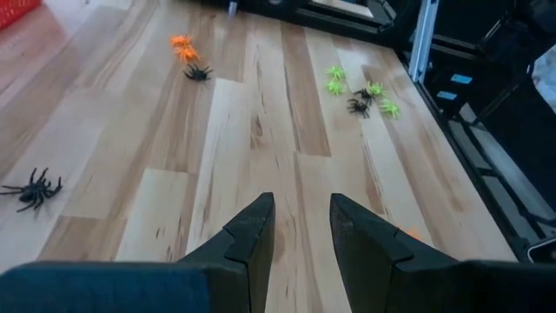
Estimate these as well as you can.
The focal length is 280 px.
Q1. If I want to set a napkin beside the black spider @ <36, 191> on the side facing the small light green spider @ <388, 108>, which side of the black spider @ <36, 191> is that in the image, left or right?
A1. Right

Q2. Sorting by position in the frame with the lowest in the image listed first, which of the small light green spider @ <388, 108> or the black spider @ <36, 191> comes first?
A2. The black spider

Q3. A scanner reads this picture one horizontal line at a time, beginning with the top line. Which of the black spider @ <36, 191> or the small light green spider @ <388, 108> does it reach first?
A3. The small light green spider

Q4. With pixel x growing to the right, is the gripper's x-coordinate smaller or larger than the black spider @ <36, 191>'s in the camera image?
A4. Larger

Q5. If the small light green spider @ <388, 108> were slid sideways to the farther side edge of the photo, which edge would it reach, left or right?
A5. Left

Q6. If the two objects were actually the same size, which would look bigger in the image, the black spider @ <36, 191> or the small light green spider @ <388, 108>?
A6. The black spider

